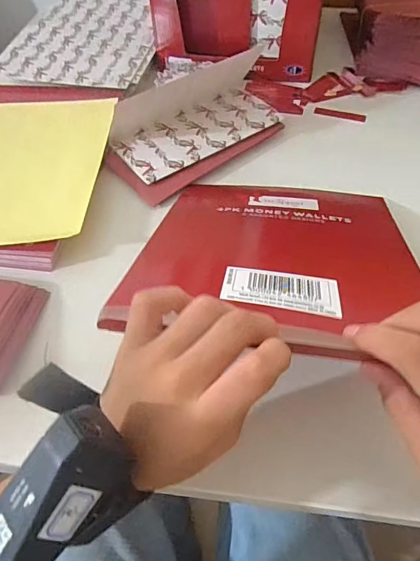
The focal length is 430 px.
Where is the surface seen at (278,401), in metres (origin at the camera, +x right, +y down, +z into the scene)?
(0.047, 0.084, 0.295)

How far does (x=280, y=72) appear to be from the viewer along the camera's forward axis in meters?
0.552

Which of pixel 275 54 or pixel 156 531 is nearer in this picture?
pixel 156 531

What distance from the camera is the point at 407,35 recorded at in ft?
1.706

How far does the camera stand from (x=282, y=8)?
1.678 ft

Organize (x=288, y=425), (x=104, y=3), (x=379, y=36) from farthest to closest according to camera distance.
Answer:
(x=104, y=3) → (x=379, y=36) → (x=288, y=425)

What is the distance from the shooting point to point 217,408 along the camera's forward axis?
0.180 meters

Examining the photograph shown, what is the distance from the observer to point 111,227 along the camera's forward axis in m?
0.402

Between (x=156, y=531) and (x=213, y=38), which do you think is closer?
(x=156, y=531)

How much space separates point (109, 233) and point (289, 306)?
8.40 inches

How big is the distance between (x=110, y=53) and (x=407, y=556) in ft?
2.810

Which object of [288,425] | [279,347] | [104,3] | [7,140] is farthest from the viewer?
[104,3]

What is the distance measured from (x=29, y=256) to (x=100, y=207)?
7.7 centimetres

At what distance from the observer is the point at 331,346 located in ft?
0.711

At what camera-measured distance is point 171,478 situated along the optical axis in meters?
0.203

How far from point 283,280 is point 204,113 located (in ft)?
0.975

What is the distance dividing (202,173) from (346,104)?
215 mm

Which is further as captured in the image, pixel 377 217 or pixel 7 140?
pixel 7 140

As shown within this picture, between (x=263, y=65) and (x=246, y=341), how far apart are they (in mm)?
473

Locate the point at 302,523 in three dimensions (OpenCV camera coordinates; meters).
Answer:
(0.076, 0.199, 0.345)

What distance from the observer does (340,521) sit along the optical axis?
13.96 inches

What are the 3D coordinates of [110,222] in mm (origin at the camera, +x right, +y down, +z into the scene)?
(-91, -53, 404)

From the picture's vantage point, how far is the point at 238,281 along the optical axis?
262 millimetres
